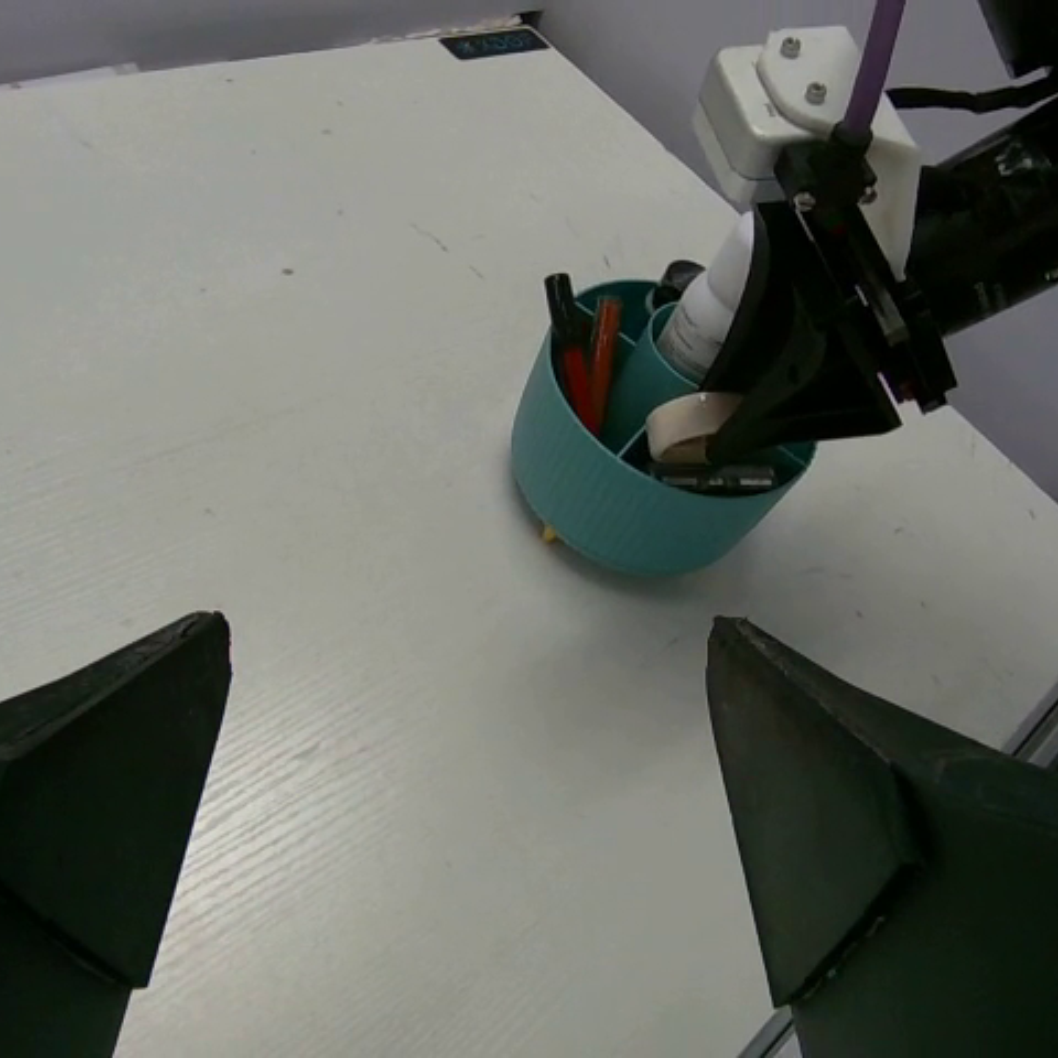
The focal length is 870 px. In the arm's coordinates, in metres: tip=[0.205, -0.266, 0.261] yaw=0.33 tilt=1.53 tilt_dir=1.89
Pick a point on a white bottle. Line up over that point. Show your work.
White bottle: pixel (695, 331)
Going straight down, the gripper lands at: (300, 937)
Error right in the picture ~ 0.128 m
Error up in the picture ~ 0.234 m
Picture right, in the arm's axes = (cos(yaw), sin(yaw)) = (cos(0.33), sin(0.33)) = (0.946, 0.324)
Picture up, in the arm's axes = (-sin(yaw), cos(yaw)) = (-0.324, 0.946)
Move = error right * picture right + error up * picture up = 0.128 * (0.946, 0.324) + 0.234 * (-0.324, 0.946) = (0.045, 0.263) m
Goal = tip + move = (0.205, -0.266) + (0.045, 0.263) = (0.250, -0.003) m
Distance to move = sqrt(0.045**2 + 0.263**2) = 0.267 m
Lined up before moving (within 0.02 m)? 0.267 >= 0.02, so no
